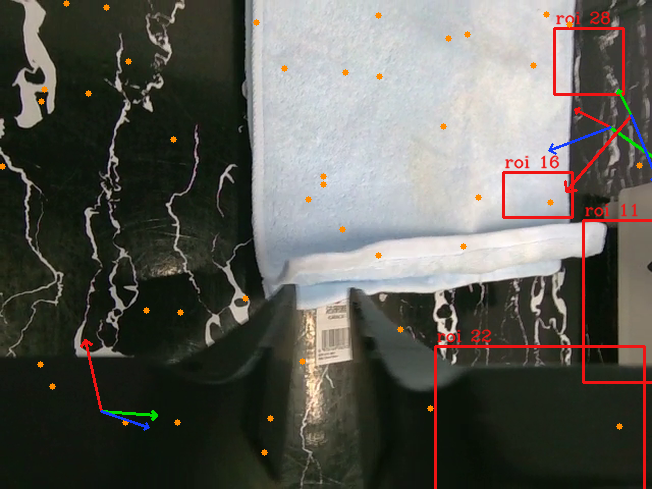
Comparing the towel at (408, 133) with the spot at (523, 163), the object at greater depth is the spot at (523, 163).
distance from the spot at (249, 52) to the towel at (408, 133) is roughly 4.6 inches
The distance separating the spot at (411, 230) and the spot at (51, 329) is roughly 8.0 inches.
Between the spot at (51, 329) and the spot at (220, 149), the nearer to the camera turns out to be the spot at (51, 329).
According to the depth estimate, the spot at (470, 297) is 12.2 inches from the camera.
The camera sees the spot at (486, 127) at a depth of 12.4 inches.
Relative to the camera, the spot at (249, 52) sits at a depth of 8.2 inches.
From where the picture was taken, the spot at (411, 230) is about 10.5 inches away.
